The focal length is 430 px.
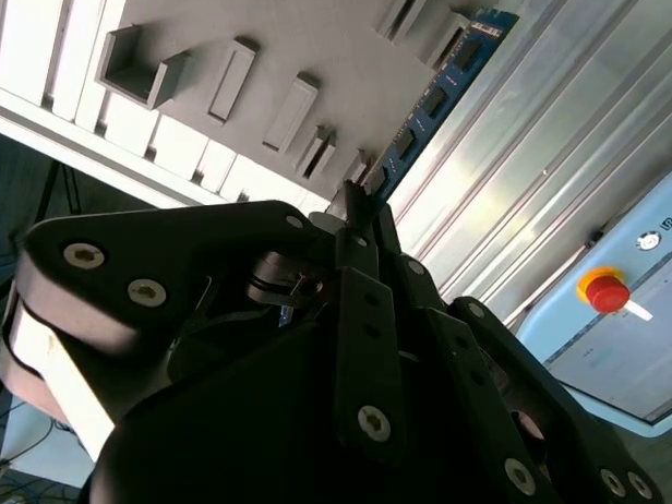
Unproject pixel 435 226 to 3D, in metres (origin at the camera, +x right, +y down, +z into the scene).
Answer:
(0.084, -0.022, 0.367)

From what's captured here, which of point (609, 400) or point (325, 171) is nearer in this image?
point (325, 171)

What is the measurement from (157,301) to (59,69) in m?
0.315

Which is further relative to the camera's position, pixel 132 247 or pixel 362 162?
pixel 362 162

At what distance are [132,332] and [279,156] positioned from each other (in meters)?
0.262

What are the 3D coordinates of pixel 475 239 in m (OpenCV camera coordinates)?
(0.120, -0.011, 0.373)

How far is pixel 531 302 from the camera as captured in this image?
0.408 metres

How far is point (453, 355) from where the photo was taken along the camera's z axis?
0.092 metres

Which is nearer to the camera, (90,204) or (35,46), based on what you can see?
(35,46)

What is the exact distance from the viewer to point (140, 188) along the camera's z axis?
34.8 cm

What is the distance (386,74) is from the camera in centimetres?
29.4

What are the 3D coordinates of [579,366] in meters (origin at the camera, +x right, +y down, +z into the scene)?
(0.230, 0.108, 0.410)

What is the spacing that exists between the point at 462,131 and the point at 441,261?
11.7 cm

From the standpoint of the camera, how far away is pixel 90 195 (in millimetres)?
1224

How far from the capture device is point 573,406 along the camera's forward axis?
102 mm

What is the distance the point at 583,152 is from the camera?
330 millimetres

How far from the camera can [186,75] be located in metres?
0.296

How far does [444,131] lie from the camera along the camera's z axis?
32.2cm

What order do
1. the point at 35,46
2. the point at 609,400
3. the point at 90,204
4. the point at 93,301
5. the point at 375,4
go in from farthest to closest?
the point at 90,204 > the point at 609,400 > the point at 35,46 > the point at 375,4 > the point at 93,301

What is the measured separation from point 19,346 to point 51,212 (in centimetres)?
133.3

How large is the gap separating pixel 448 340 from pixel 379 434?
3.5 cm

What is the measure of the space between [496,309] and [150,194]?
1.076ft

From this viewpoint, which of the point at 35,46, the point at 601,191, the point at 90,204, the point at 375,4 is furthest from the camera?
the point at 90,204
